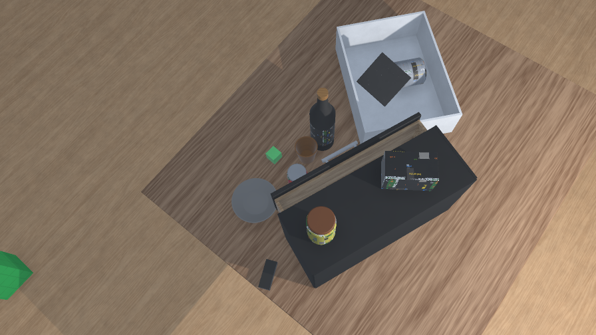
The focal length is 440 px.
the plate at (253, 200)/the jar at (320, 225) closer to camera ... The jar
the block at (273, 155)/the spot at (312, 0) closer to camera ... The block at (273, 155)
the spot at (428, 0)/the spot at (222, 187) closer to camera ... The spot at (222, 187)
